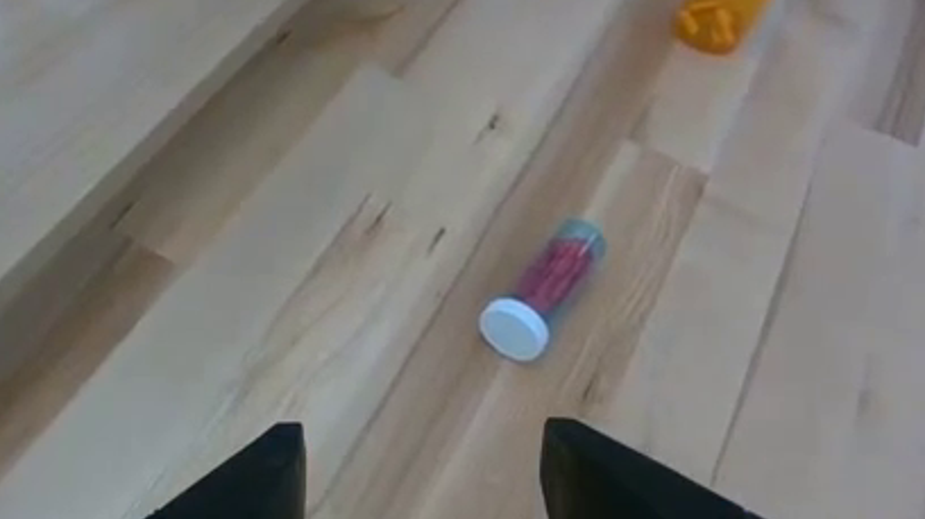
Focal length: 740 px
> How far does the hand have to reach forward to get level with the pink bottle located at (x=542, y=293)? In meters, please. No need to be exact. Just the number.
0.18
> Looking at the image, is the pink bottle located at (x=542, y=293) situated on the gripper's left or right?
right
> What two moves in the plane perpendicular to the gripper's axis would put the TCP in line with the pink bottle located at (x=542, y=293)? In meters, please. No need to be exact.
0.06 right, then 0.03 down
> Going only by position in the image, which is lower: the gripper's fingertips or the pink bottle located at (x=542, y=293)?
the gripper's fingertips
